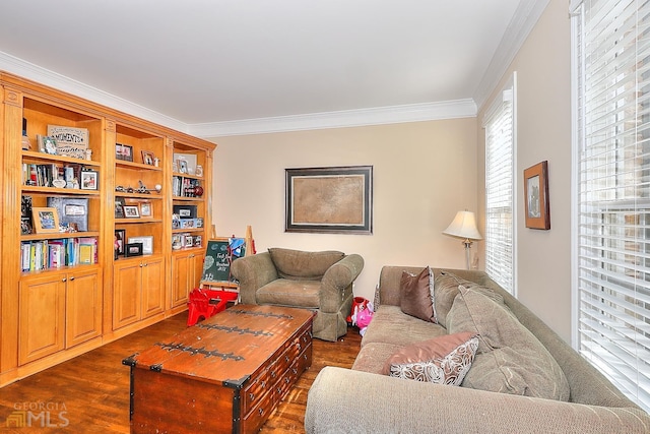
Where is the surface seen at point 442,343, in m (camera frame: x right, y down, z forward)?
(0.52, 0.56, 1.38)

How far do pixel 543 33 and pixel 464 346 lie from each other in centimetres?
179

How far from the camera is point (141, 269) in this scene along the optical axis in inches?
142

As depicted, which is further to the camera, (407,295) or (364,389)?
(407,295)

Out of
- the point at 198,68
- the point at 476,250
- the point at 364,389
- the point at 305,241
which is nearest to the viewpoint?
the point at 364,389

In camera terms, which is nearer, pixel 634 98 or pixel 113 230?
pixel 634 98

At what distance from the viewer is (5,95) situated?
2398mm

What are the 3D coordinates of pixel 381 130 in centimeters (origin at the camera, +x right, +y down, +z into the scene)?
(74, -113, 404)

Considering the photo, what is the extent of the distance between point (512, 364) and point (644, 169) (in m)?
0.82

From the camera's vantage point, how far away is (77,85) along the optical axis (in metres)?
3.23

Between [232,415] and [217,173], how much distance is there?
3.74m

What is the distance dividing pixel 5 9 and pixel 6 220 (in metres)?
1.49

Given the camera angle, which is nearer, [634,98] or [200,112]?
[634,98]

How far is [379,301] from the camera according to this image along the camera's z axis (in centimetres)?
314

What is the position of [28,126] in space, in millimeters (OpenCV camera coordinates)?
(-2786, -850, 2916)

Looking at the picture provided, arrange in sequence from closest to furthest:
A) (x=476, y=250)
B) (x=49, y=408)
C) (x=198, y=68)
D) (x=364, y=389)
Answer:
(x=364, y=389)
(x=49, y=408)
(x=198, y=68)
(x=476, y=250)

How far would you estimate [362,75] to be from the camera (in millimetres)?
3014

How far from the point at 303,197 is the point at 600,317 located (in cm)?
346

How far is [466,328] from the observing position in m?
1.71

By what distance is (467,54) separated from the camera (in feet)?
8.62

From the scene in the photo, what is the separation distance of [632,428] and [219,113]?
178 inches

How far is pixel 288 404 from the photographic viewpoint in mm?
2182

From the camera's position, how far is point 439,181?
12.7 ft
